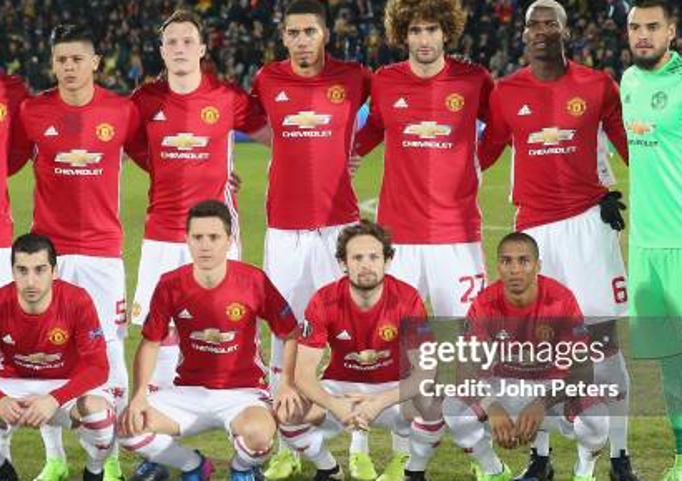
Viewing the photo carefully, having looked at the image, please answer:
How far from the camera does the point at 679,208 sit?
24.8 feet

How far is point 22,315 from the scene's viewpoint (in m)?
7.60

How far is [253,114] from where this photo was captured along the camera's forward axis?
860cm

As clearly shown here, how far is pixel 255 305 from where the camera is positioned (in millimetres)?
7734

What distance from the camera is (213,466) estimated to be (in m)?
8.39

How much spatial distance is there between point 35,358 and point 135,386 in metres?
0.52

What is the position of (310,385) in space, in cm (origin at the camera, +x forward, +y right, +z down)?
(748, -14, 68)

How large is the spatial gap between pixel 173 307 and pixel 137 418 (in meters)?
0.58

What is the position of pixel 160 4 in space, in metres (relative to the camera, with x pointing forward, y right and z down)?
(35.76, -4.03, -5.28)

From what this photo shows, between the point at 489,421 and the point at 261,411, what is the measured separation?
3.56ft

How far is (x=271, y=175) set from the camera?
8.57 meters

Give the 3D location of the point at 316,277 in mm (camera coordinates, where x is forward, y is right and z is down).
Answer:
(8373, -126, 191)

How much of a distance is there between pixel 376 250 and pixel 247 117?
1491 mm

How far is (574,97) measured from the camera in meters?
7.98

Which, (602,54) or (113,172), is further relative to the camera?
(602,54)

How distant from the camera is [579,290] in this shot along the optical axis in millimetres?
7955

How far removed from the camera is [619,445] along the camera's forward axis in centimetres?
783

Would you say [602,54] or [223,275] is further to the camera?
[602,54]

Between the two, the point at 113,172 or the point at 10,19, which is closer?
the point at 113,172

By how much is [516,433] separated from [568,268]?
3.55 ft

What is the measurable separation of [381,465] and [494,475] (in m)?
1.03
